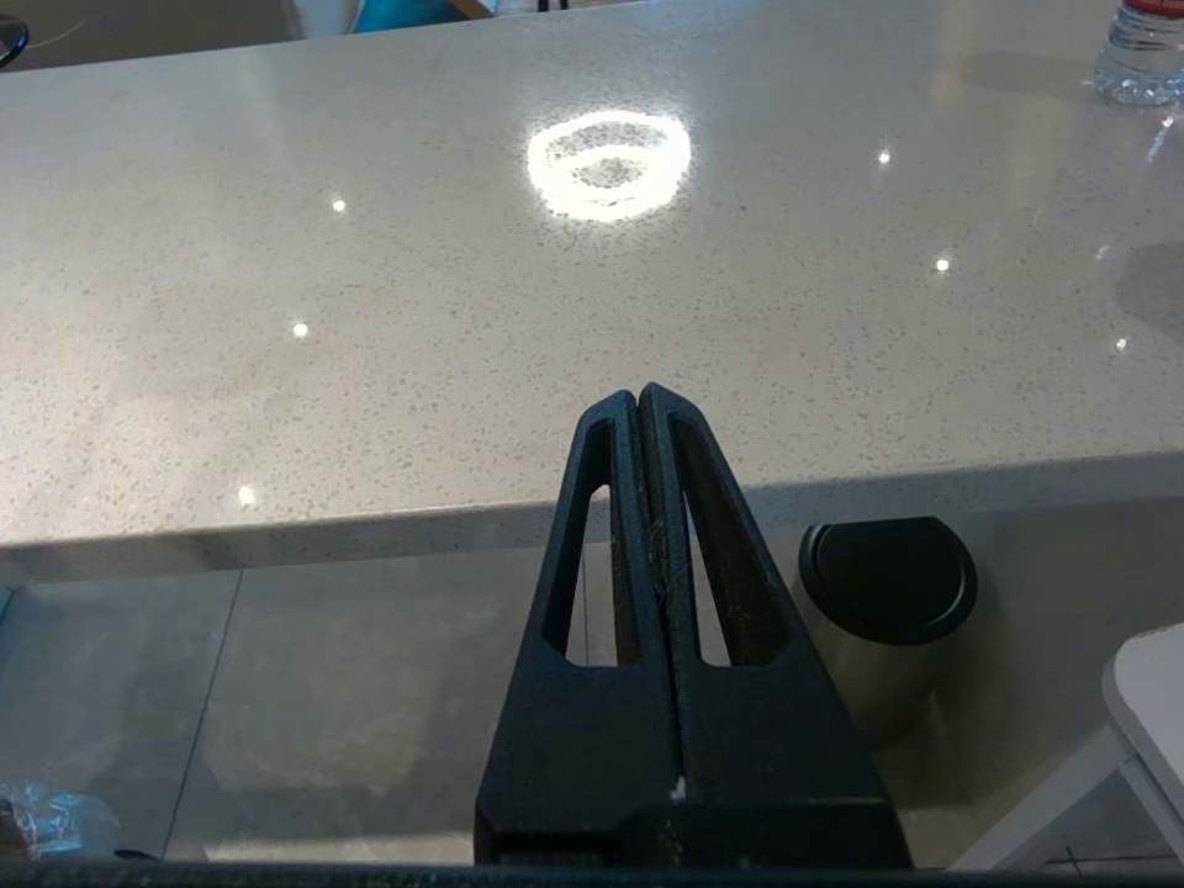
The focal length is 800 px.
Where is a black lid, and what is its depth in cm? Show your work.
Location: (887, 569)
Edge pixels: (806, 590), (975, 576)
Apparent size = √((975 − 806)² + (590 − 576)²) = 170 px
Actual size ≈ 19.3 cm
Depth = focal length × actual size ÷ apparent size = 800 × 19.3 ÷ 170 = 90.8 cm
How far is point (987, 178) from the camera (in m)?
0.52
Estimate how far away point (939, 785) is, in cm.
103.9
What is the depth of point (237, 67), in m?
0.74
